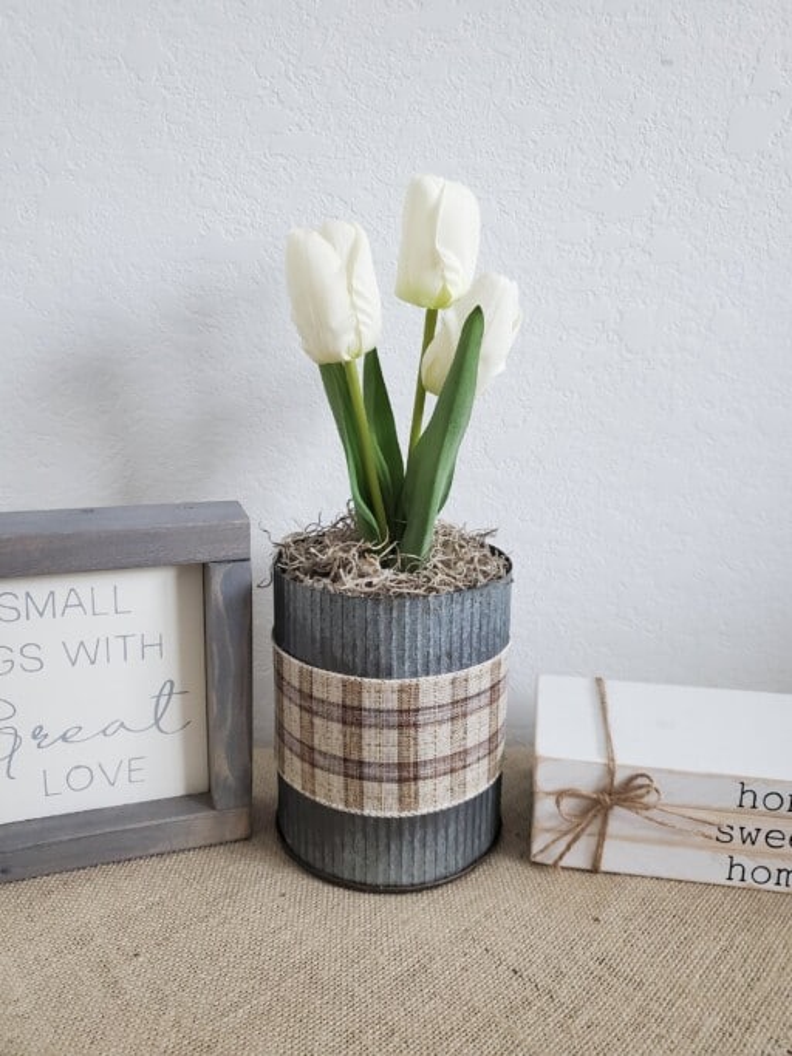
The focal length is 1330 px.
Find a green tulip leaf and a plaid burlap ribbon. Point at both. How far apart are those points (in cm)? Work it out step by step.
Green tulip leaf: pixel (441, 446), depth ≈ 59.4 cm
Plaid burlap ribbon: pixel (389, 736), depth ≈ 60.6 cm
Offset across the image ≈ 13.3 cm
Depth offset = 60.6 − 59.4 = 1.2 cm
Straight-line distance = √(offset across the image² + depth offset²) = √(13.3² + 1.2²) = 13.4 cm
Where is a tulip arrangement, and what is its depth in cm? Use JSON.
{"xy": [441, 362], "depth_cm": 61.3}
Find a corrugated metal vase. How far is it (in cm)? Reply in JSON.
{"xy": [389, 659], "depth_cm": 59.9}
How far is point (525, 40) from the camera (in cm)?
67.3
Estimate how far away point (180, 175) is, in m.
0.669
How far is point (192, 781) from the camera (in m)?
0.659
